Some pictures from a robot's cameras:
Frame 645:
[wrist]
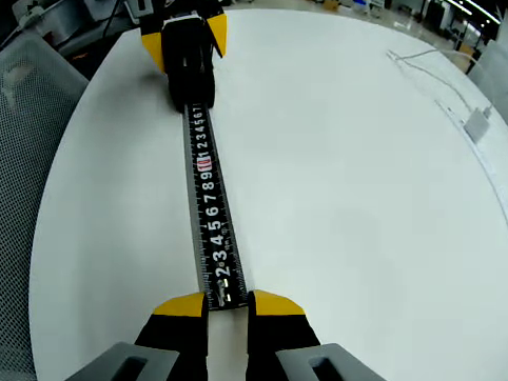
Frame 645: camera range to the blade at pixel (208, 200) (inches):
6
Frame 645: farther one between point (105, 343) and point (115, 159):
point (115, 159)
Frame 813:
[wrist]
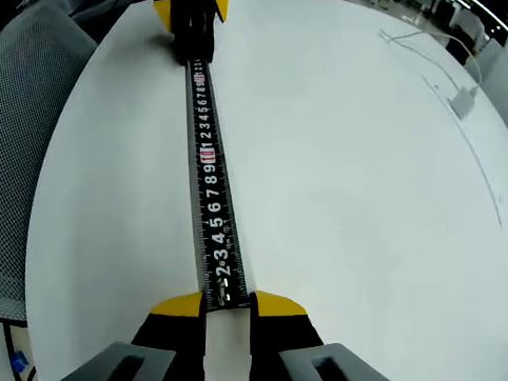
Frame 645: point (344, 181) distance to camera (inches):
7
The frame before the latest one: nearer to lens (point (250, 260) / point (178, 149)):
point (250, 260)
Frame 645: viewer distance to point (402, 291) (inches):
5
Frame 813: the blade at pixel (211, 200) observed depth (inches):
6
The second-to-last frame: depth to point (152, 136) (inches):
7
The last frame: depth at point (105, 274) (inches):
5
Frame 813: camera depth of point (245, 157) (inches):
6
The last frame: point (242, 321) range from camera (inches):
5
